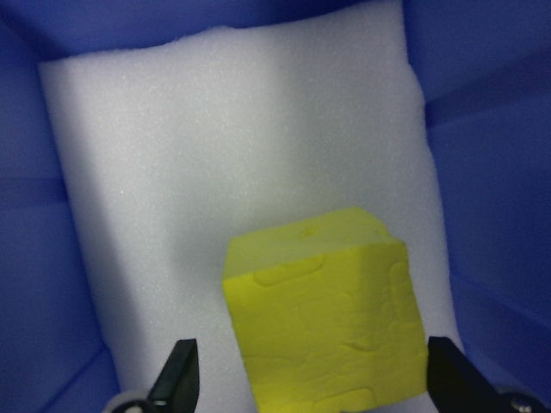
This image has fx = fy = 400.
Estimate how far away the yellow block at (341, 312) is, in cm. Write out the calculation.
Actual size ≈ 6.0 cm
Endpoints: (236, 338), (414, 295)
Apparent size = sqrt((414 - 236)^2 + (338 - 295)^2) = 183 px
Depth = focal length * actual size / apparent size = 400 * 6.0 / 183 = 13.1 cm
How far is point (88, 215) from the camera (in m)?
0.18
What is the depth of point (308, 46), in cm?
18.2
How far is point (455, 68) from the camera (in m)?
0.15
